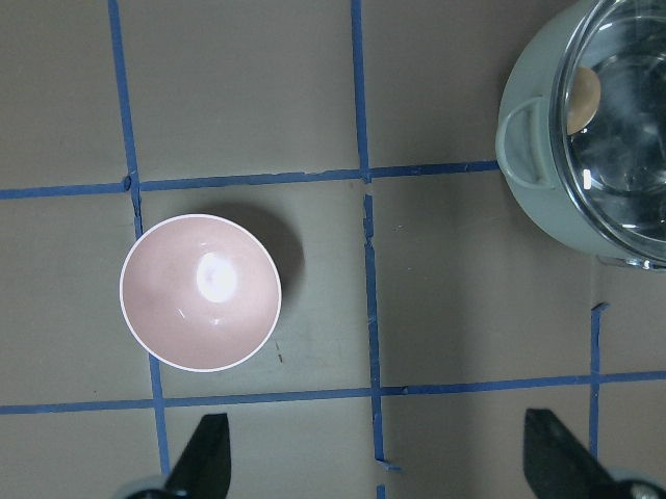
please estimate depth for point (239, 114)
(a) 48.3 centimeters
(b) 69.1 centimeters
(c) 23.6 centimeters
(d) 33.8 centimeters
a
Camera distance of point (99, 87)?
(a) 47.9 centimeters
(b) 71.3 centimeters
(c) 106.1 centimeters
a
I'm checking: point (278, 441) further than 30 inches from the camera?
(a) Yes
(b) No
b
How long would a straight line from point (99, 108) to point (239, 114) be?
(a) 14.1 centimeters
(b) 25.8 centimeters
a
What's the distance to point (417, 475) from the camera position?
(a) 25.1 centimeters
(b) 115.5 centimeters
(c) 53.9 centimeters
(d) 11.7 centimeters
c
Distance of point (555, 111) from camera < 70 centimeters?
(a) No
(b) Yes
b
